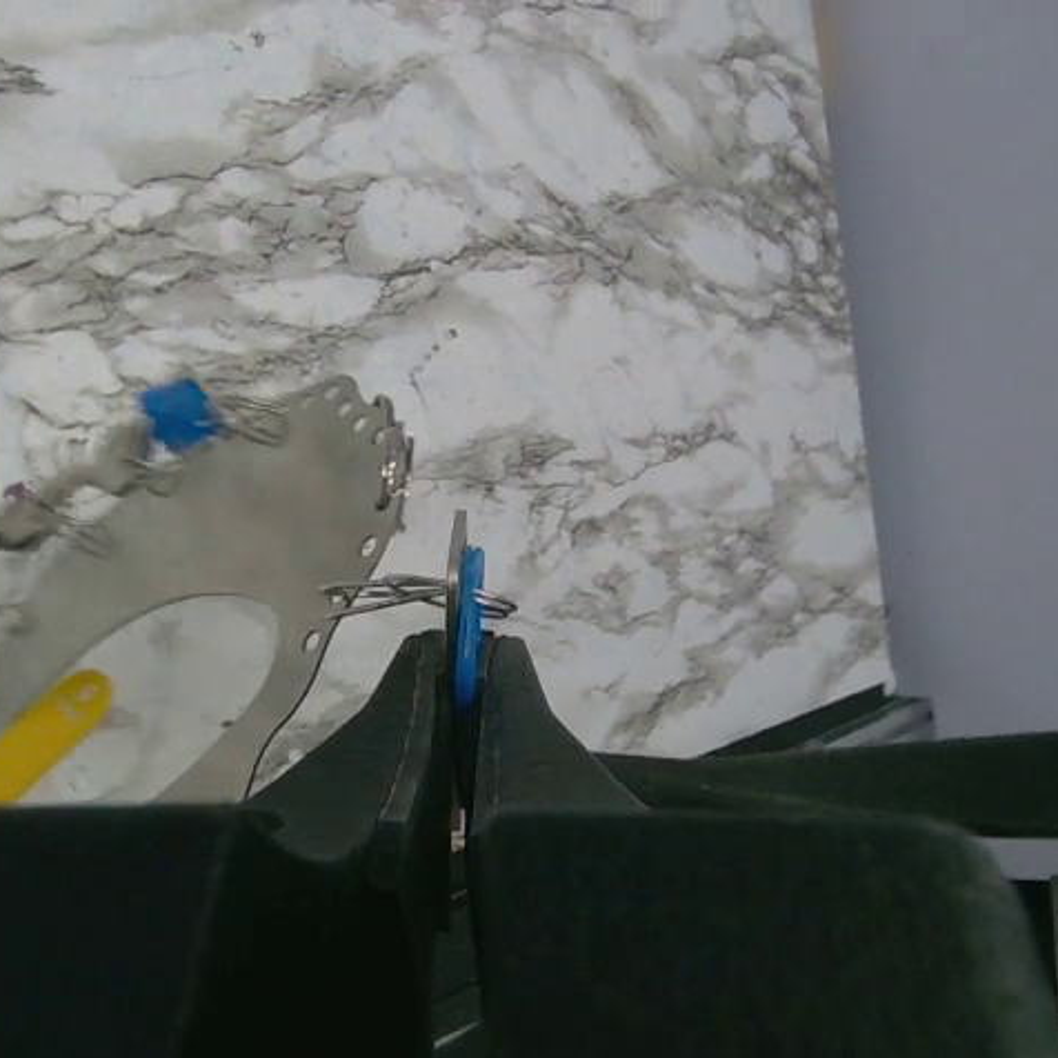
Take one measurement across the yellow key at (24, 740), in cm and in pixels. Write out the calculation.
Real size ~ 2.2 cm
Endpoints: (12, 726), (48, 767)
Apparent size = sqrt((48 - 12)**2 + (767 - 726)**2) = 55 px
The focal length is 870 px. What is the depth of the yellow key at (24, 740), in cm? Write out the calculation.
Distance from the camera = focal length * real size / apparent size = 870 * 2.2 / 55 = 34.8 cm
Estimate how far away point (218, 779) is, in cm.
39.3
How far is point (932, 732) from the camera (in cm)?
70.7
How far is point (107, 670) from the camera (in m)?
0.37
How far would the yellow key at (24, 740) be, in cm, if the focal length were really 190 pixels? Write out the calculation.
Distance from the camera = focal length * real size / apparent size = 190 * 2.2 / 55 = 7.6 cm
